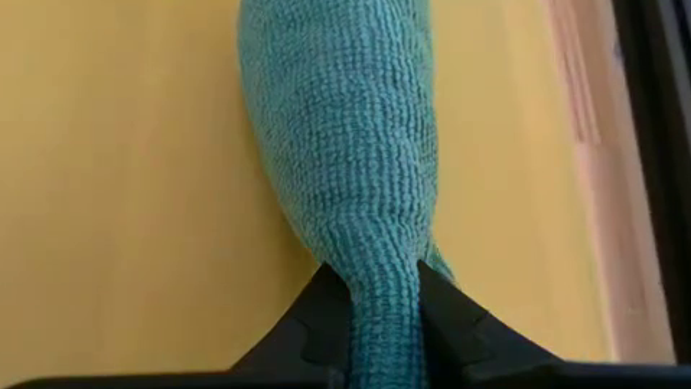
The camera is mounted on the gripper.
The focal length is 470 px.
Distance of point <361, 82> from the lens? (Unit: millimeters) That's 103 millimetres.
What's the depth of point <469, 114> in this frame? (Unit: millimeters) Looks like 163 millimetres.
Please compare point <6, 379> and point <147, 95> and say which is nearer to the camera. point <6, 379>
